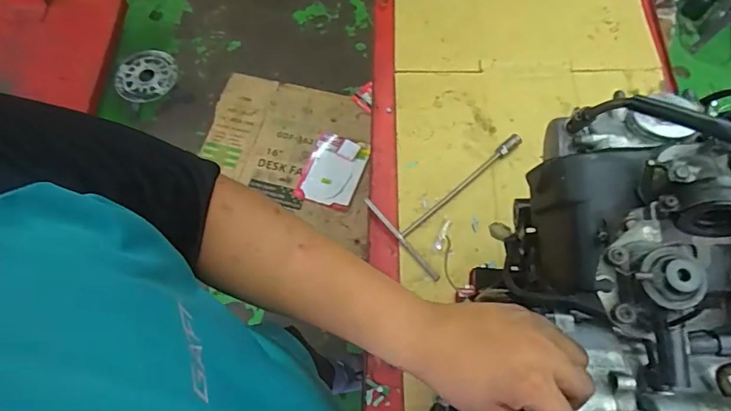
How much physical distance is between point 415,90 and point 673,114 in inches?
24.51

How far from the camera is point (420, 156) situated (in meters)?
0.886

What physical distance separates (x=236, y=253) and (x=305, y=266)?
2.27 inches

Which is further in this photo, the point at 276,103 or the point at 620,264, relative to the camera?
the point at 276,103

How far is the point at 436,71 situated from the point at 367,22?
3.861 feet

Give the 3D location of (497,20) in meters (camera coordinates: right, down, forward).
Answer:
(0.291, -0.406, 1.042)

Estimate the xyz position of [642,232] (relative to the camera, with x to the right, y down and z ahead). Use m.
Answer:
(0.189, 0.018, 0.322)

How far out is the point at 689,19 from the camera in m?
1.977

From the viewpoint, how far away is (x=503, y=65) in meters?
0.951

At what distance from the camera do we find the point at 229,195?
39.0cm

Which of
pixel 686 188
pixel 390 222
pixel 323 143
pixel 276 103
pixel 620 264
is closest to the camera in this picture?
pixel 620 264

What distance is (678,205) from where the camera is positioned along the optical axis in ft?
1.124

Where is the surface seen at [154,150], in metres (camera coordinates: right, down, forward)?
(-0.156, -0.040, 0.349)

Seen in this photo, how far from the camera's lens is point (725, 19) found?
1799 mm

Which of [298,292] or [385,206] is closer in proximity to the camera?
[298,292]

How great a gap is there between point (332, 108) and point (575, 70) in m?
1.056

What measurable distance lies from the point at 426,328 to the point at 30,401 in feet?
0.788

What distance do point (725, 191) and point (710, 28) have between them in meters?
2.035

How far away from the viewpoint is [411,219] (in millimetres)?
831

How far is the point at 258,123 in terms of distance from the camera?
1.807 meters

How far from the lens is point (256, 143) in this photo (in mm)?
1780

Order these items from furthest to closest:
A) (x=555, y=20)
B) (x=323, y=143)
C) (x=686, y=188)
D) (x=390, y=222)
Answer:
(x=323, y=143) → (x=555, y=20) → (x=390, y=222) → (x=686, y=188)

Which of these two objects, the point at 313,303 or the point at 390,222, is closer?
the point at 313,303
